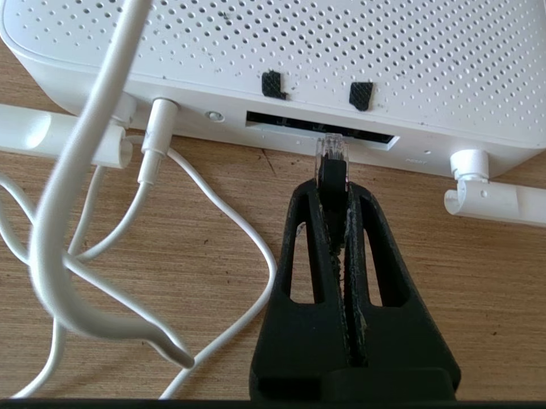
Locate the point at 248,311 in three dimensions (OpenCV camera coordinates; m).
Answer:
(-0.008, 0.037, 0.129)

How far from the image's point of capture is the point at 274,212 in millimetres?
144

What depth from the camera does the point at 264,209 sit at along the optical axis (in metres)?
0.14

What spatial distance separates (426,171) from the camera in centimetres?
15.1

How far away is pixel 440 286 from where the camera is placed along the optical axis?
142 mm

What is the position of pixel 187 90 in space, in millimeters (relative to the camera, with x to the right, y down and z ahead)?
(-26, -36, 118)

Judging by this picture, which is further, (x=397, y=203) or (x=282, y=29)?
(x=397, y=203)

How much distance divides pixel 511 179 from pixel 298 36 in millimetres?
114

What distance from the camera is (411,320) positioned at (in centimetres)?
7.5

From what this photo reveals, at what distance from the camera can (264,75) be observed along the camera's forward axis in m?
0.12

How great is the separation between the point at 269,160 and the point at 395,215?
0.184 ft

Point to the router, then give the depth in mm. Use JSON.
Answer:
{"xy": [288, 63], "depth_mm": 124}

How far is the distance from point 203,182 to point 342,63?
65 mm

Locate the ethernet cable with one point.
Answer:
(331, 176)

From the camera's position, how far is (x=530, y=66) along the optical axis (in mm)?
136

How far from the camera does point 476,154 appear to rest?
0.13 meters

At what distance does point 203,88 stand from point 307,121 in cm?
3.9

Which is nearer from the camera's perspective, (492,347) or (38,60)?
(38,60)
